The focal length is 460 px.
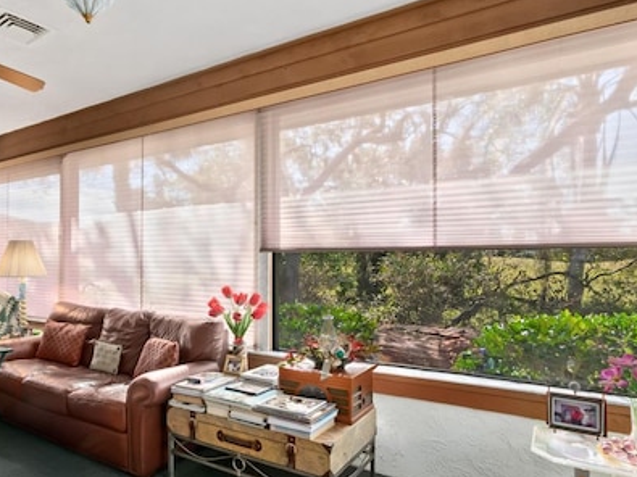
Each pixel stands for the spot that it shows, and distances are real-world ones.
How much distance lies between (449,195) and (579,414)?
1306mm

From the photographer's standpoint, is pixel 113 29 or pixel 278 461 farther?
pixel 113 29

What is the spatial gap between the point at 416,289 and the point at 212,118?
205 centimetres

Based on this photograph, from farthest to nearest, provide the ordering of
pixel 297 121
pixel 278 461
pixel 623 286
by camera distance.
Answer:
pixel 297 121
pixel 623 286
pixel 278 461

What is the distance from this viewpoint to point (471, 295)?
3016 millimetres

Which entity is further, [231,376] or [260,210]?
[260,210]

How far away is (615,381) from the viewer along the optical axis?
7.65 ft

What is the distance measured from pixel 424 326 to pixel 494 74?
1.54 metres

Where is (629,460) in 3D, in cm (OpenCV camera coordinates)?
(127, 93, 212)

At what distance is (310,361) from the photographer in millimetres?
2769

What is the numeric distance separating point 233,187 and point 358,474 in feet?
7.22

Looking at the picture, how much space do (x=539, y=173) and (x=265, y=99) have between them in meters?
1.80

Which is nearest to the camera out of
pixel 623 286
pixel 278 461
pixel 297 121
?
pixel 278 461

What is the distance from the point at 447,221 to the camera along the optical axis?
292cm

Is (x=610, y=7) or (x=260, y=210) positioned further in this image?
(x=260, y=210)

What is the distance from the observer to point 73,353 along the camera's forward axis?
3.58 metres

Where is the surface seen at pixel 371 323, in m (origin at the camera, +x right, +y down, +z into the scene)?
(0.34, 0.59, 3.22)

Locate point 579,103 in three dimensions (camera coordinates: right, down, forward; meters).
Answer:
(1.31, -0.69, 2.69)

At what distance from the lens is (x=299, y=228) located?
3.35 m

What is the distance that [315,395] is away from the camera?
252 centimetres

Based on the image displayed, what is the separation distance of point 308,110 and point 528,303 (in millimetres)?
1882

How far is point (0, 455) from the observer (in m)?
2.77

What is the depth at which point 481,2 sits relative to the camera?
2724mm
